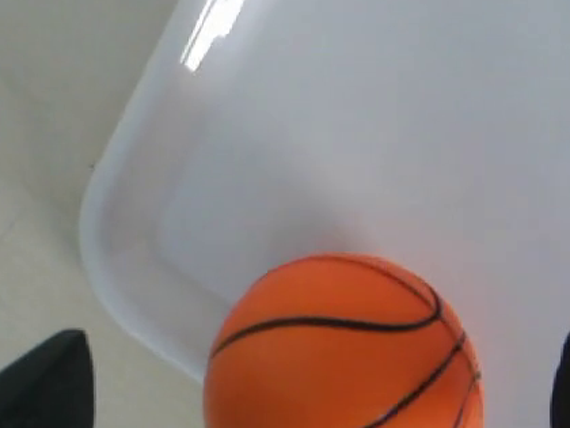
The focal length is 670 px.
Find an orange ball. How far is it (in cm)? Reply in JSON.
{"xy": [342, 391], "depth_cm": 11.5}
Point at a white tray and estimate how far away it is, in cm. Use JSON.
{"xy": [505, 99], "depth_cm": 15.9}
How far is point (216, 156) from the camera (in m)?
0.176
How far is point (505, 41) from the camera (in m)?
0.158
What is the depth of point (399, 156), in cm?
16.6
